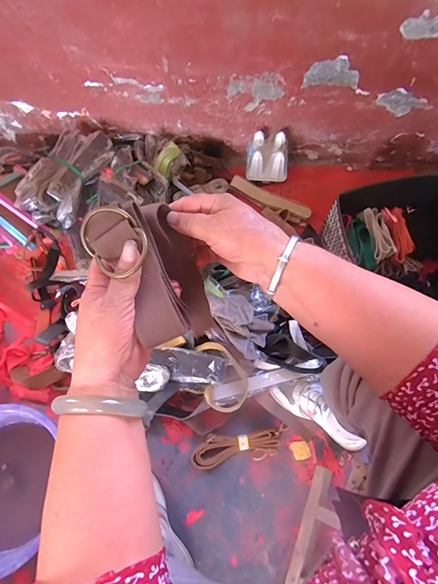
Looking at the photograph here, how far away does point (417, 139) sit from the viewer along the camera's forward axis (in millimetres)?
988

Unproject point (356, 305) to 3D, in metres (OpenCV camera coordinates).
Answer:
(0.116, 0.011, 0.280)

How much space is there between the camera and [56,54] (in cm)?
85.6

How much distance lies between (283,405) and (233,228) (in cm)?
58.8

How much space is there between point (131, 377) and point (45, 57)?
0.967m

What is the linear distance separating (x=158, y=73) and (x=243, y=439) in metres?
0.928

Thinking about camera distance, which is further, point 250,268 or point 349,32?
point 349,32

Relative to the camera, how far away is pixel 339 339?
0.303 meters

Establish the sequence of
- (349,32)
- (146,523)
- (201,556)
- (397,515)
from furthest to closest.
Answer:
(349,32)
(201,556)
(146,523)
(397,515)

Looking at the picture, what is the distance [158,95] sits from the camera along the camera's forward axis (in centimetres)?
92.5

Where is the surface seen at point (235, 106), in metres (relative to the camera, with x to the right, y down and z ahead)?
(0.045, -0.522, 0.938)

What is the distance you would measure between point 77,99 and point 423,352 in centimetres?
109.3

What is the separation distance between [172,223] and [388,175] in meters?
1.050

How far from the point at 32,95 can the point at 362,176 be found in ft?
3.413

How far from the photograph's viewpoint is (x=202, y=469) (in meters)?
0.716

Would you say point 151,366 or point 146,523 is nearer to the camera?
point 146,523

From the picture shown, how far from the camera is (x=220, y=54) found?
81.0cm

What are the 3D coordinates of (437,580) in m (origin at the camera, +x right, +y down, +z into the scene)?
(0.128, 0.169, 0.195)

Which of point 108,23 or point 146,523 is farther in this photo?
point 108,23

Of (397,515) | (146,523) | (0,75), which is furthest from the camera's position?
(0,75)

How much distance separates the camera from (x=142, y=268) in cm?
29.4

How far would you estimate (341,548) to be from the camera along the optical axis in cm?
26.1

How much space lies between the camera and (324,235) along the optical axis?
90.4cm
